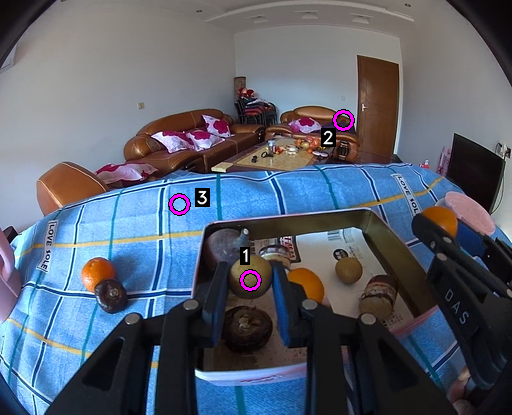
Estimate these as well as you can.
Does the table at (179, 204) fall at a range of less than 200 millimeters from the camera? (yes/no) No
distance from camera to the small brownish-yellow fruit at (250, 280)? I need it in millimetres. 102 millimeters
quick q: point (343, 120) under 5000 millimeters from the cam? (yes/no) Yes
